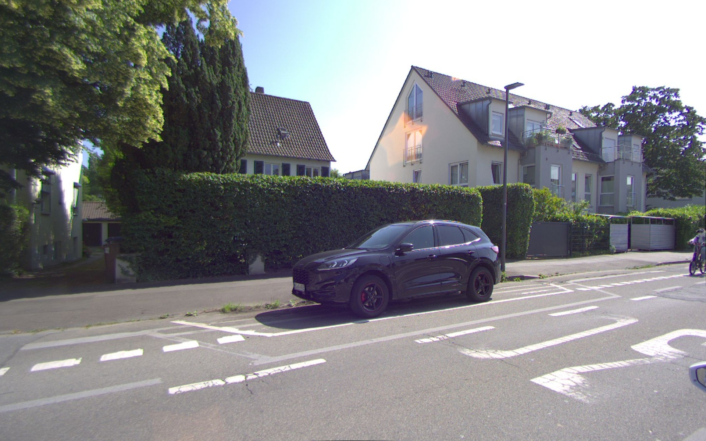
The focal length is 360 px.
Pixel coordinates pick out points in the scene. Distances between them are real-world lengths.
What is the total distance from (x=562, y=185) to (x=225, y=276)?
2228cm

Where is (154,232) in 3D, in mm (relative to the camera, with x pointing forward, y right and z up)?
(8878, -4920, -228)

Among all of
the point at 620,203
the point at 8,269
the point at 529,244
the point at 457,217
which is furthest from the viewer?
the point at 620,203

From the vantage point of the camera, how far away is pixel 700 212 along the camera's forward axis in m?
25.1

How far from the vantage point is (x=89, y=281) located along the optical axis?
8.64m

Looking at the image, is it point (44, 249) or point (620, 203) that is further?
point (620, 203)

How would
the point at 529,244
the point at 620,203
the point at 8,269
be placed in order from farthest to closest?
the point at 620,203, the point at 529,244, the point at 8,269

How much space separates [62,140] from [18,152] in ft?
3.09

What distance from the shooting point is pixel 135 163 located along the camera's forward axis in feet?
30.2

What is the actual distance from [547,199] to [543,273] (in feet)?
27.6

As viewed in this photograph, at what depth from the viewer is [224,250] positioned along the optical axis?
9.91 metres

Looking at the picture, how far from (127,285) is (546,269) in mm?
12517

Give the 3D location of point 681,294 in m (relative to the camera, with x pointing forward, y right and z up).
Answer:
(7.85, 7.06, -1.49)

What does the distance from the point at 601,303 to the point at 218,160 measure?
30.9ft

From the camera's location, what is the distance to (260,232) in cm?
1013

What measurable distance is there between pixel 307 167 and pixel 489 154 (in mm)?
13870

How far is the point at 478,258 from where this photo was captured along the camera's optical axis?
758cm

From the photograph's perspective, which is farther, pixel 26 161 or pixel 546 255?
pixel 546 255

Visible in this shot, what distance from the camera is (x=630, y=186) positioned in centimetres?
2820

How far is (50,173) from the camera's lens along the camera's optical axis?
49.5 ft

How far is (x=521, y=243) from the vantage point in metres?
16.1

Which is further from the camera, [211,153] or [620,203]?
[620,203]

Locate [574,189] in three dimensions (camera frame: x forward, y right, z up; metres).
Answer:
(27.06, 16.38, 2.45)
